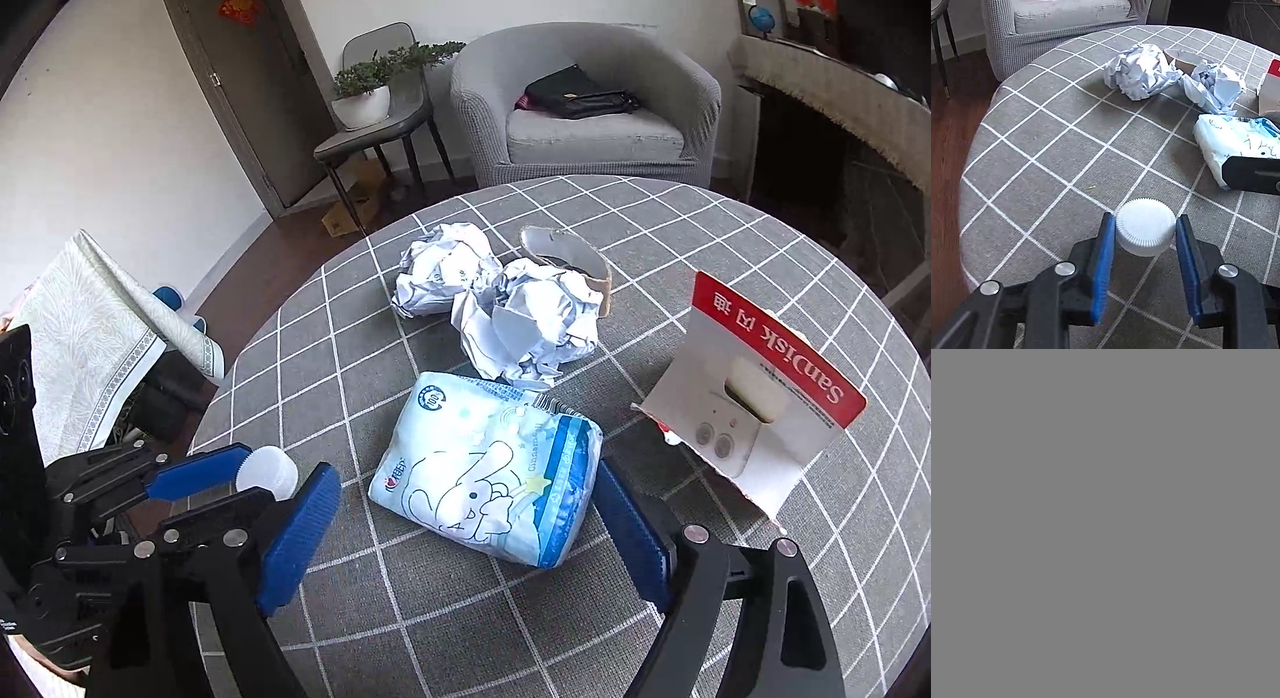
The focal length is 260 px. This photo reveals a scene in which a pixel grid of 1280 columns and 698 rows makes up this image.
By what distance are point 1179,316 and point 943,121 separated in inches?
45.40

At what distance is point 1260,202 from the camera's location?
152 millimetres

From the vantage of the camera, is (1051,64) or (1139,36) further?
(1139,36)

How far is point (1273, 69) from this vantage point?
0.620 ft

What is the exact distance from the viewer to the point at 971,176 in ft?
0.510

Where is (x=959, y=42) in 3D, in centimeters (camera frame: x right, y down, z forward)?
(-91.9, -75.8, 122.2)

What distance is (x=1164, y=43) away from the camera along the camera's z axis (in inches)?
11.27

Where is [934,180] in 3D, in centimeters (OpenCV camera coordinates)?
(-61.7, 3.4, 77.0)

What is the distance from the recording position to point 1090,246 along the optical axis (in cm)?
9.6

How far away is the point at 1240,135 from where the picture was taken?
158 millimetres

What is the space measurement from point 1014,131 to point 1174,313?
6.23 inches

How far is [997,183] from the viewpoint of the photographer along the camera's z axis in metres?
0.154

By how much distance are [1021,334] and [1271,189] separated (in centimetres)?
13.8

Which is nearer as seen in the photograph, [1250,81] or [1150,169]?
[1150,169]

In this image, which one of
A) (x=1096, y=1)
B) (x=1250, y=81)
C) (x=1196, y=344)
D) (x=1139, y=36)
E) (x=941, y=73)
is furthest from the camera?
(x=941, y=73)

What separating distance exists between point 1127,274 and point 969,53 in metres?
1.647

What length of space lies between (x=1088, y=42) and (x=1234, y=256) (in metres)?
0.260

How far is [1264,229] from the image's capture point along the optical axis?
13.9 centimetres

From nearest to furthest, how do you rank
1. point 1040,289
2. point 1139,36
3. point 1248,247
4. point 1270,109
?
point 1040,289 < point 1248,247 < point 1270,109 < point 1139,36

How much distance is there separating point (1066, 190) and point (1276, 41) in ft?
5.037

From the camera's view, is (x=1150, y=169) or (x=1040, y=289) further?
(x=1150, y=169)

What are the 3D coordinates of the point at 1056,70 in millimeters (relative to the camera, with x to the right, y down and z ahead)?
(-49, -97, 226)

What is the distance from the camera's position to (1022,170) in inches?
6.37
